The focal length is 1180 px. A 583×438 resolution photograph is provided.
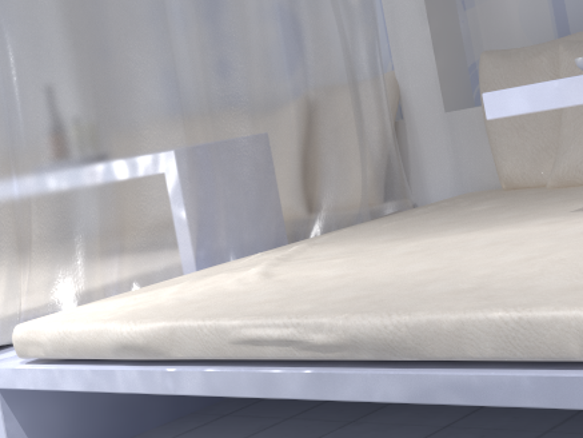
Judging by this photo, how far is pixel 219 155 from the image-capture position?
3746 mm

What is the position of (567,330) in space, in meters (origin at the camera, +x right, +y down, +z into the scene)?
(0.43, 0.17, 1.85)

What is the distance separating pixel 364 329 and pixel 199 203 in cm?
151

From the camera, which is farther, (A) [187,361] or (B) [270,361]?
(A) [187,361]

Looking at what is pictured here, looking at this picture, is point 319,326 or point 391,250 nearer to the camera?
point 319,326

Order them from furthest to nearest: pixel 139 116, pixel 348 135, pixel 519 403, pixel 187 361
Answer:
pixel 348 135 → pixel 139 116 → pixel 187 361 → pixel 519 403

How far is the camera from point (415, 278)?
2.45 metres

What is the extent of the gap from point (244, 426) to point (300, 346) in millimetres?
978

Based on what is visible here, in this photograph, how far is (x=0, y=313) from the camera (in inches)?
122

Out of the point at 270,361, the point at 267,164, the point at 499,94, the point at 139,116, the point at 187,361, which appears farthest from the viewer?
the point at 267,164

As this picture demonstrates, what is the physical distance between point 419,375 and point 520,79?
7.27 feet

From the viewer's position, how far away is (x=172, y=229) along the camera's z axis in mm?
3510

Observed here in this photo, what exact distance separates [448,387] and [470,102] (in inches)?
104

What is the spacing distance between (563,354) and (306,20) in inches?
92.5

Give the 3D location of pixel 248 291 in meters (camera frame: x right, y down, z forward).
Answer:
(-0.10, 0.16, 2.70)

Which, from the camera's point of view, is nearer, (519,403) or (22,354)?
(519,403)

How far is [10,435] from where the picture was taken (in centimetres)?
303

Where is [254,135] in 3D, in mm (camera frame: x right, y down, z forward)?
(-120, -269, 3798)

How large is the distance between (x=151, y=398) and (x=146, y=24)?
1.08 metres

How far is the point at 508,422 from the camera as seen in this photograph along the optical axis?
274cm

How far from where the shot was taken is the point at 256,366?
2377 mm

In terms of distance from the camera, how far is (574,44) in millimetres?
3859

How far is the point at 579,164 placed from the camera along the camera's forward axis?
3.74 meters
